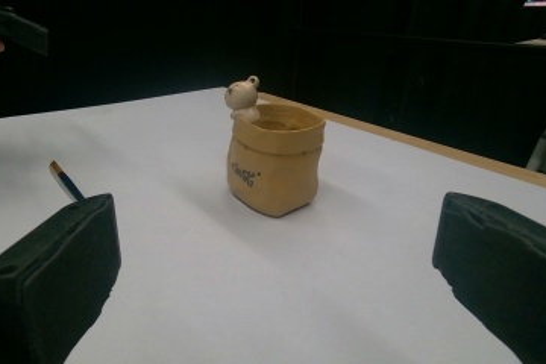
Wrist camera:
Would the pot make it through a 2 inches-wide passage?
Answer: no
